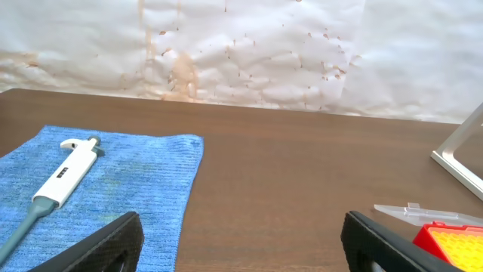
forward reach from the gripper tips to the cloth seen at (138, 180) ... 21 cm
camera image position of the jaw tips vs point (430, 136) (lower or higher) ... lower
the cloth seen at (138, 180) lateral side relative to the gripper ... left
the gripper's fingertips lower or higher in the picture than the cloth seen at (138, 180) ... lower
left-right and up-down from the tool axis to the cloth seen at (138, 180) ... left by 16 cm / down by 14 cm
